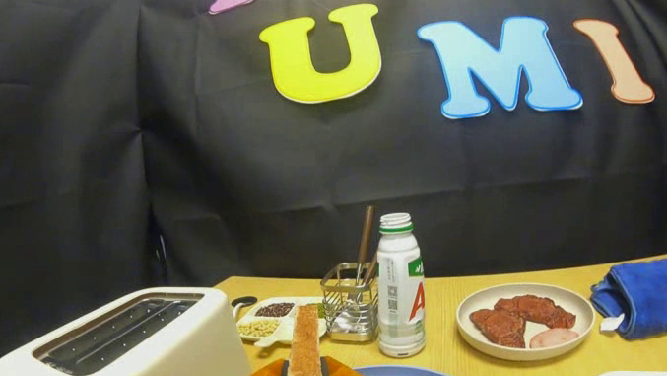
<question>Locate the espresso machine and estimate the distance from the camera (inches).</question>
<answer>I can't tell, because I don't see any espresso machine.</answer>
